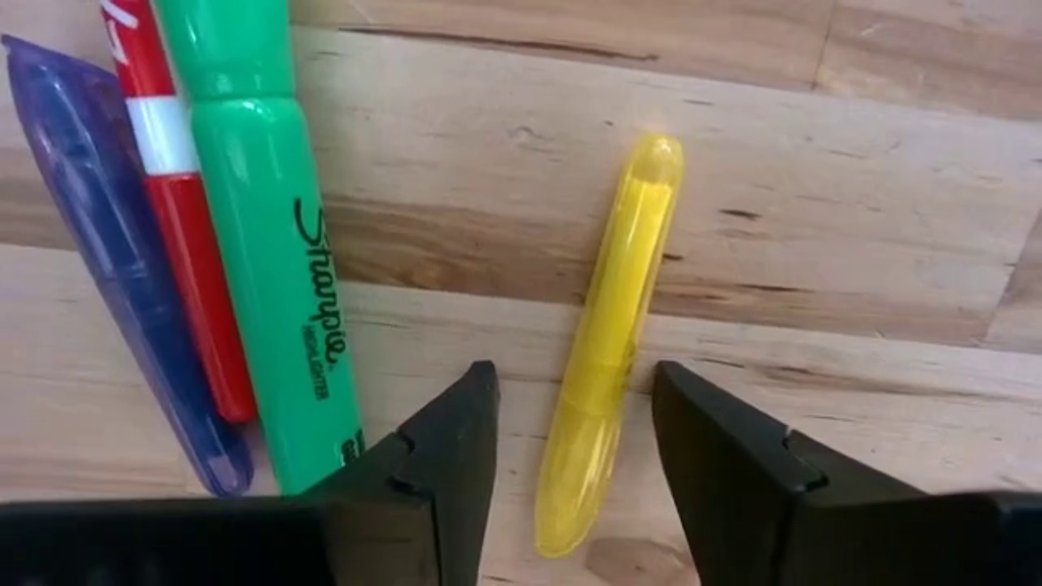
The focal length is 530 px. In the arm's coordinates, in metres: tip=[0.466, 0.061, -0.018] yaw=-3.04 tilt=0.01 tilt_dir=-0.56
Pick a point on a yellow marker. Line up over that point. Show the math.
Yellow marker: at (611, 352)
Spot straight below the gripper: (579, 384)
Error right in the picture ≈ 0.003 m
Error up in the picture ≈ 0.013 m
Picture right, in the arm's axes = (cos(yaw), sin(yaw)) = (cos(-3.04), sin(-3.04)) = (-0.995, -0.101)
Picture up, in the arm's axes = (-sin(yaw), cos(yaw)) = (0.101, -0.995)
Move = error right · picture right + error up · picture up = 0.003 · (-0.995, -0.101) + 0.013 · (0.101, -0.995) = (-0.002, -0.013) m
Goal = tip + move = (0.466, 0.061) + (-0.002, -0.013) = (0.464, 0.048) m
Length of the move = √((-0.002)² + (-0.013)²) = 0.013 m
Lined up already (within 0.02 m)? 0.013 < 0.02, so yes
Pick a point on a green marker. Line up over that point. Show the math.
Green marker: at (269, 228)
Spot straight below the gripper: (579, 384)
Error right in the picture ≈ -0.050 m
Error up in the picture ≈ 0.037 m
Picture right, in the arm's axes = (cos(yaw), sin(yaw)) = (cos(-3.04), sin(-3.04)) = (-0.995, -0.101)
Picture up, in the arm's axes = (-sin(yaw), cos(yaw)) = (0.101, -0.995)
Move = error right · picture right + error up · picture up = -0.050 · (-0.995, -0.101) + 0.037 · (0.101, -0.995) = (0.053, -0.032) m
Goal = tip + move = (0.466, 0.061) + (0.053, -0.032) = (0.519, 0.029) m
Length of the move = √(0.053² + (-0.032)²) = 0.062 m
Lined up already (within 0.02 m)? 0.062 ≥ 0.02, so no
